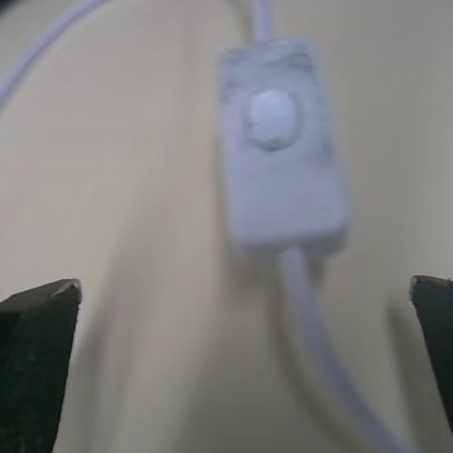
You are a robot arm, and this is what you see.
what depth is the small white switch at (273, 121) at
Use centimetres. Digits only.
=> 11.2
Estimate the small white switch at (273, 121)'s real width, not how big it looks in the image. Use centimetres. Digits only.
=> 1.2
